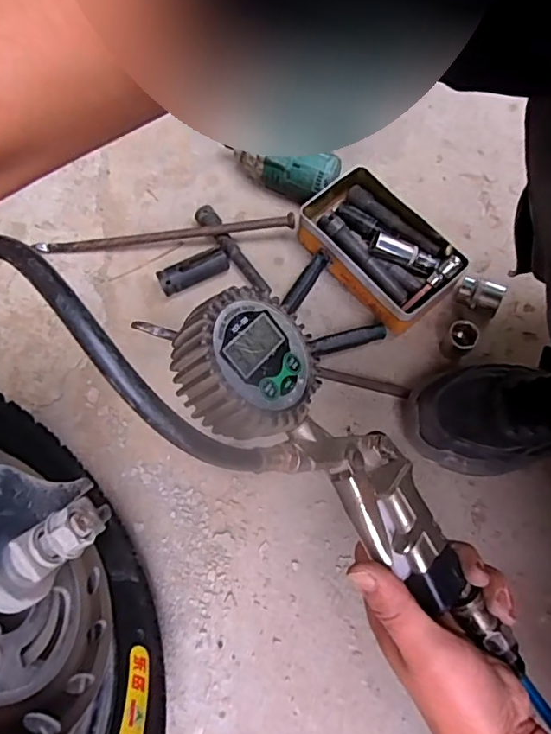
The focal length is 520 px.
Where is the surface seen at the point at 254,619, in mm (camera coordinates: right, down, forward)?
(-19, 228, 470)

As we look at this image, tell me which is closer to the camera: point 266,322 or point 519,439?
point 266,322

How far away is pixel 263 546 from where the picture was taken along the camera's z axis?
19.30 inches

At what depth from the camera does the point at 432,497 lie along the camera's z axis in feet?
1.689

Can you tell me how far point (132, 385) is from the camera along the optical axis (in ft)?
0.661

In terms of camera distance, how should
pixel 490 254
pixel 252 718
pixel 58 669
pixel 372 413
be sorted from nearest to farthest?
pixel 58 669, pixel 252 718, pixel 372 413, pixel 490 254

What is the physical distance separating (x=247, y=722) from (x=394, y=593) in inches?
10.95

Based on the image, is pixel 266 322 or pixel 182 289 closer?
pixel 266 322

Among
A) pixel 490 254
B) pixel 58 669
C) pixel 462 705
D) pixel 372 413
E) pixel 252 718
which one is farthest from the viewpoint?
pixel 490 254

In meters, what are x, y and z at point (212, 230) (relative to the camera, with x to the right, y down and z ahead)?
(-0.071, -0.154, 0.583)

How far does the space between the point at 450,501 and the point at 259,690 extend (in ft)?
0.808

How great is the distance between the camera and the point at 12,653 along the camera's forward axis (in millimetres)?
270

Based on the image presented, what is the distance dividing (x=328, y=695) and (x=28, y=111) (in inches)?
18.82

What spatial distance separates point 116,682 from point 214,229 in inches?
17.17

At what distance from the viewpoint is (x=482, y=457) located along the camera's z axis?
48.1 centimetres

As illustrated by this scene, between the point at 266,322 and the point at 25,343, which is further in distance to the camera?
the point at 25,343

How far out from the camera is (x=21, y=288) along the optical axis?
0.580 meters

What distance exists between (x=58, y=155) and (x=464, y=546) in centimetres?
29.7

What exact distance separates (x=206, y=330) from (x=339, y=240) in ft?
1.193

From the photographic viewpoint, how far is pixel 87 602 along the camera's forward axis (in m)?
0.333

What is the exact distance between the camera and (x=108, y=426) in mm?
527

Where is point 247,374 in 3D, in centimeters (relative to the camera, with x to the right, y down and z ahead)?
(-1.3, 0.3, 24.6)

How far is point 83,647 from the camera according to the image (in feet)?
1.014
